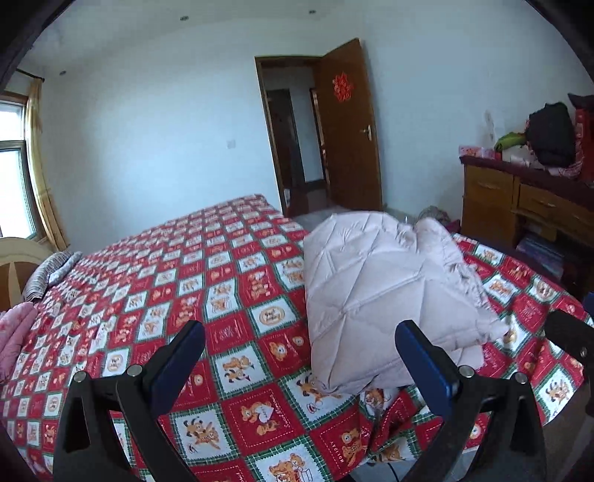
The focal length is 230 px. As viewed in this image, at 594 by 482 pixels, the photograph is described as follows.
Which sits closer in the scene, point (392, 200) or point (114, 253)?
point (114, 253)

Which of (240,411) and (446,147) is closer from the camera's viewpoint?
(240,411)

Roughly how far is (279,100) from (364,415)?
4680 millimetres

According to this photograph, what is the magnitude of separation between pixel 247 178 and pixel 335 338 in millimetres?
2526

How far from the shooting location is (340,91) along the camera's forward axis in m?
2.101

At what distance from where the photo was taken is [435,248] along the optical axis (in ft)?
1.063

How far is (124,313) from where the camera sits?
0.530 m

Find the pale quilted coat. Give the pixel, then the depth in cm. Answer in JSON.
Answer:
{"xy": [375, 293], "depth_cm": 26.8}

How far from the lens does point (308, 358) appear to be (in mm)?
351

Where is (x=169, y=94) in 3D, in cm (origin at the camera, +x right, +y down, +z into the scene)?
(-141.5, -175.6, 172.7)

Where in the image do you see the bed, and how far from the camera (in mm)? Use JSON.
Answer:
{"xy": [156, 282], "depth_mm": 670}

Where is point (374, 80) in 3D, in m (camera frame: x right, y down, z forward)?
(0.767, -1.803, 1.752)

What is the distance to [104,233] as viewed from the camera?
6.345ft

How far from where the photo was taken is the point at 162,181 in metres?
2.086

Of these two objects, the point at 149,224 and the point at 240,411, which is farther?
the point at 149,224

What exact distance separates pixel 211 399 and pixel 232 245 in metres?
0.597

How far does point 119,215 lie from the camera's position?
196.6 centimetres

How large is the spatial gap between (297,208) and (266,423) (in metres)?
3.246

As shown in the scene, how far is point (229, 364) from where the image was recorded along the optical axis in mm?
358
